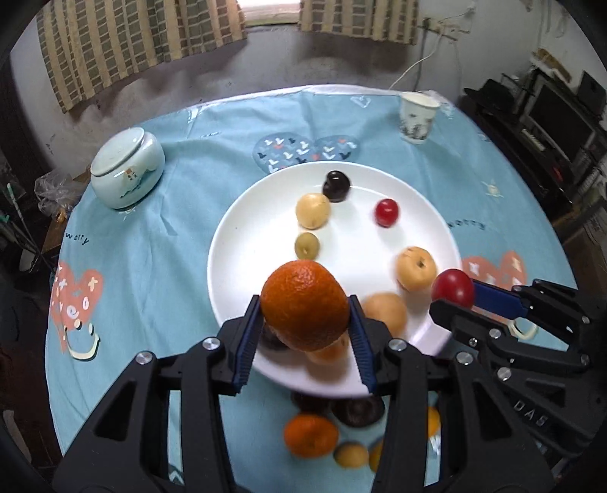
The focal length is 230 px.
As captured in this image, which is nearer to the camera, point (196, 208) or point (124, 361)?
point (124, 361)

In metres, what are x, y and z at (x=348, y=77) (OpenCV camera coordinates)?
(0.196, -0.716, 0.830)

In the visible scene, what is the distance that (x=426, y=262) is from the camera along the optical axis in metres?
0.204

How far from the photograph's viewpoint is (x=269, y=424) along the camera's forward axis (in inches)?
6.29

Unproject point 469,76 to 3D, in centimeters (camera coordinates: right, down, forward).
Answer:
(87.7, -86.7, 75.5)

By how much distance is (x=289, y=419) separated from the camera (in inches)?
6.41

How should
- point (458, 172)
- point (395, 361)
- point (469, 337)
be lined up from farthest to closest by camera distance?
1. point (458, 172)
2. point (469, 337)
3. point (395, 361)

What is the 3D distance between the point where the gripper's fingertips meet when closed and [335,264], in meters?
0.114

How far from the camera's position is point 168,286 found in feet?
0.742

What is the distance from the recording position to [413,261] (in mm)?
205

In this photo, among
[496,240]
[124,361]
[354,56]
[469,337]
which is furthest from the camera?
[354,56]

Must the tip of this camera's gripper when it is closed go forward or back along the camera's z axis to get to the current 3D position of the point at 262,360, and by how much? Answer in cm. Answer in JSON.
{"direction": "forward", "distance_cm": 3.9}

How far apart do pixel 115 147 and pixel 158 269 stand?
20.5 centimetres

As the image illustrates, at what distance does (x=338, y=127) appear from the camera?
0.370 m

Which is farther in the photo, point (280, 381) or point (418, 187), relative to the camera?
point (418, 187)

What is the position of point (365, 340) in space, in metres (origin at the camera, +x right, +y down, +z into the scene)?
(0.024, 0.039, 0.084)

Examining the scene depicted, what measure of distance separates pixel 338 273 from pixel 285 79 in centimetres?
91.7

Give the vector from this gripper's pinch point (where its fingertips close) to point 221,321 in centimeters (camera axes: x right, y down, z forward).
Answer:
(-6.9, 3.3, 4.9)

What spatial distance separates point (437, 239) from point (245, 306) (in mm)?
216

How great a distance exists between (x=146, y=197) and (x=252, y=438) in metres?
0.351

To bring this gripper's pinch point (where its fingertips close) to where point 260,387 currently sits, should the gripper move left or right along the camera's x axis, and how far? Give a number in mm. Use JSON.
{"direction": "left", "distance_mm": 39}

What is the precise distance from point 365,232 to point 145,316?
26.7 centimetres

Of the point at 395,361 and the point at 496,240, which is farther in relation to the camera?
the point at 496,240

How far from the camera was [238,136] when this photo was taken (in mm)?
356

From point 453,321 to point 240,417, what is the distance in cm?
19.2

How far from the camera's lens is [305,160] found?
33.0cm

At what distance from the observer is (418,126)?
0.329m
